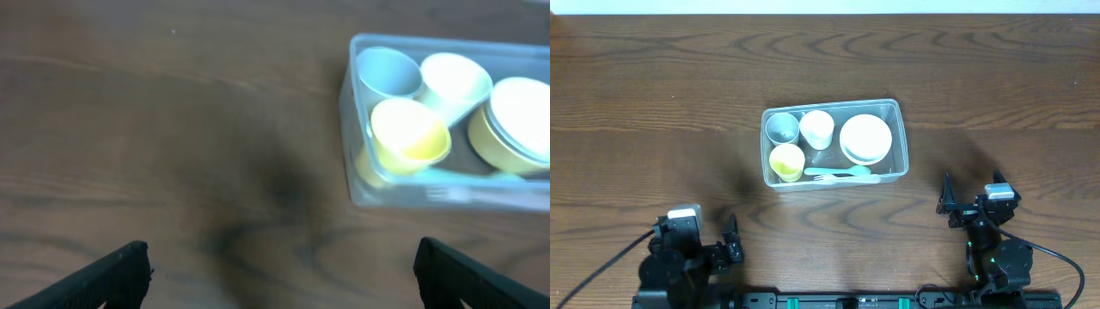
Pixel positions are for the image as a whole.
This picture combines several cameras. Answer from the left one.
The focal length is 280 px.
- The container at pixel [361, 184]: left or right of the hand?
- Going by the photo, right.
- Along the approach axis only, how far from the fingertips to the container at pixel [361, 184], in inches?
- About 6.8 in along the axis.
